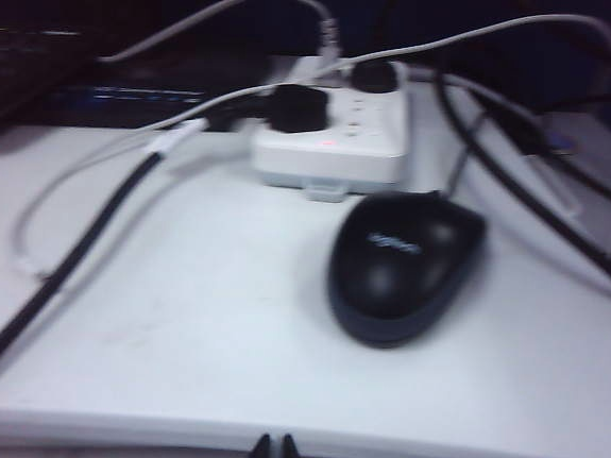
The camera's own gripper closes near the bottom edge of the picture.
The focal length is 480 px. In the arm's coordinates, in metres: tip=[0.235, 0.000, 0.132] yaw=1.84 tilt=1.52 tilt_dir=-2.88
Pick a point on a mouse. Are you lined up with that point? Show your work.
Mouse: at (406, 266)
Spot straight below the gripper: below the image
Offset right in the image ≈ 0.043 m
Offset up in the image ≈ 0.103 m
Image right, in the arm's axes = (cos(yaw), sin(yaw)) = (cos(1.84), sin(1.84)) = (-0.266, 0.964)
Image up, in the arm's axes = (-sin(yaw), cos(yaw)) = (-0.964, -0.266)
Move = offset right × image right + offset up × image up = 0.043 × (-0.266, 0.964) + 0.103 × (-0.964, -0.266) = (-0.111, 0.014) m
Target = tip + move = (0.235, 0.000) + (-0.111, 0.014) = (0.124, 0.014) m
Length of the move = √((-0.111)² + 0.014²) = 0.112 m
Lined up (within 0.02 m)? 0.112 ≥ 0.02, so no
